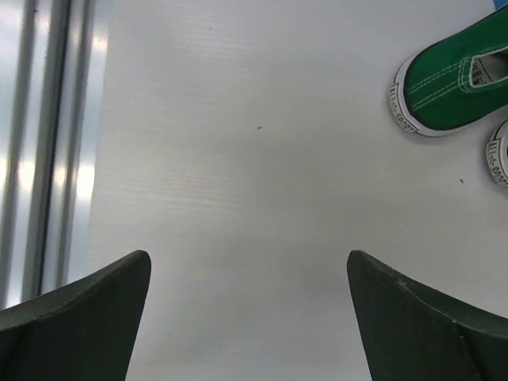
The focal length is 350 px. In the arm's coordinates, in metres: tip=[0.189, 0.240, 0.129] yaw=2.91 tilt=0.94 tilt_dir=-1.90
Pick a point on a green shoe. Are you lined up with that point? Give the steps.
Green shoe: at (475, 72)
Going straight down, the gripper lands at: (229, 249)
Gap right in the picture ≈ 0.153 m
Gap up in the picture ≈ 0.117 m
Picture right, in the arm's axes = (cos(yaw), sin(yaw)) = (cos(2.91), sin(2.91)) = (-0.973, 0.230)
Picture up, in the arm's axes = (-sin(yaw), cos(yaw)) = (-0.230, -0.973)
Move = gap right · picture right + gap up · picture up = 0.153 · (-0.973, 0.230) + 0.117 · (-0.230, -0.973) = (-0.176, -0.079) m
Goal = tip + move = (0.189, 0.240) + (-0.176, -0.079) = (0.013, 0.161) m
Distance to move = √((-0.176)² + (-0.079)²) = 0.193 m
Lined up (within 0.02 m)? 0.193 ≥ 0.02, so no
